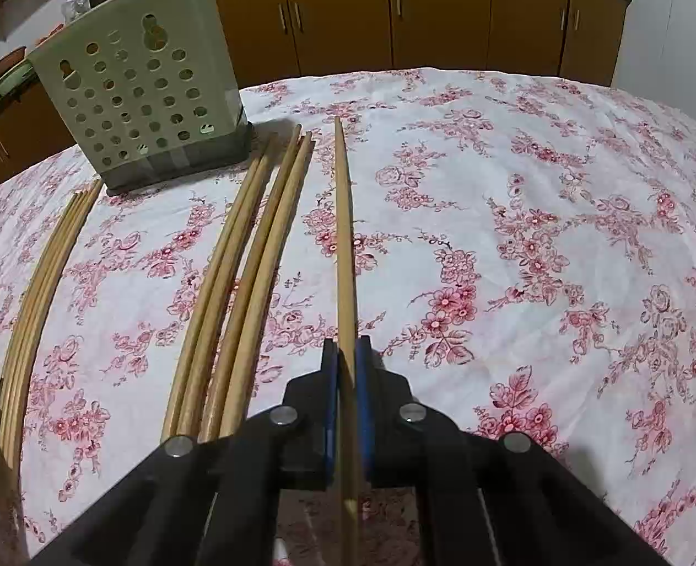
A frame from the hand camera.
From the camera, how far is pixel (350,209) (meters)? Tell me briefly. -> The camera's distance to pixel (350,209) comes out to 0.183 m.
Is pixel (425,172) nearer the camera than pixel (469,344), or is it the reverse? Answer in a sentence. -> In the depth comparison of pixel (425,172) and pixel (469,344), the closer one is pixel (469,344).
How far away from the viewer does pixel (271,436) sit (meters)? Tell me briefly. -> The camera's distance to pixel (271,436) comes out to 0.069 m.
